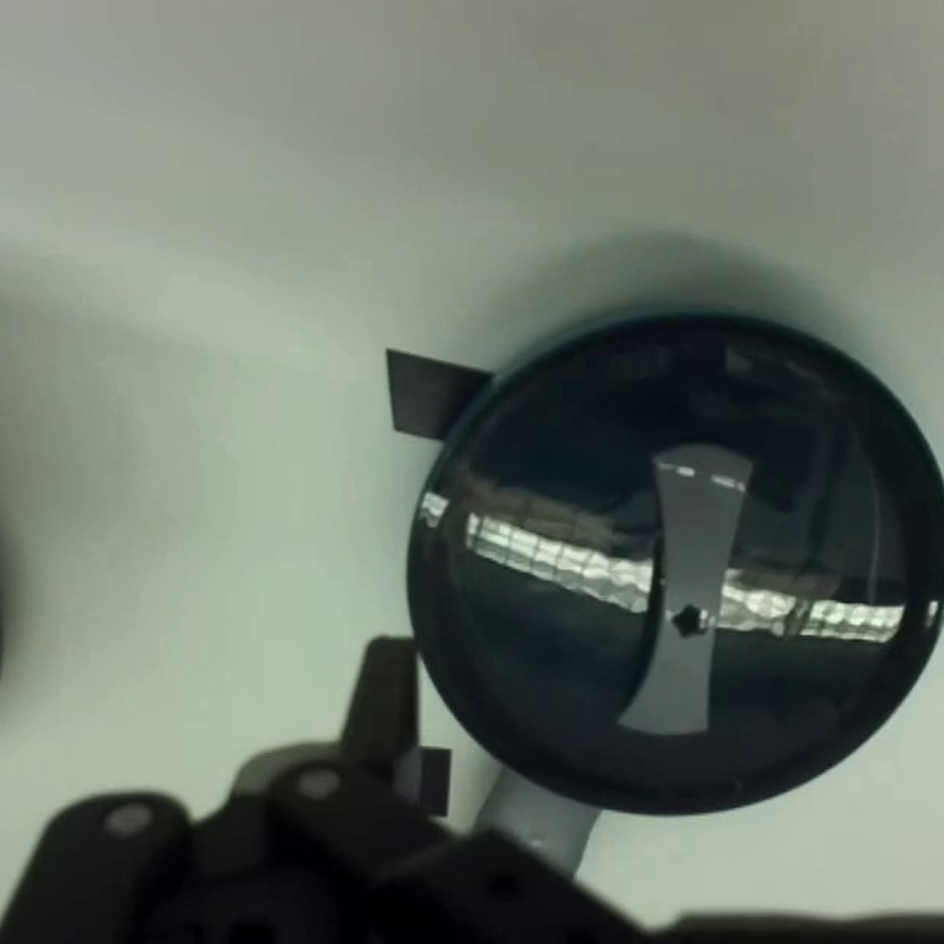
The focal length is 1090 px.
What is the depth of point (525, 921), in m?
0.088
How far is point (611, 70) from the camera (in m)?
0.212
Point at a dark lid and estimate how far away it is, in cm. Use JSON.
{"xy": [685, 520], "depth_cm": 21.2}
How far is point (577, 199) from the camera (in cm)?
22.1
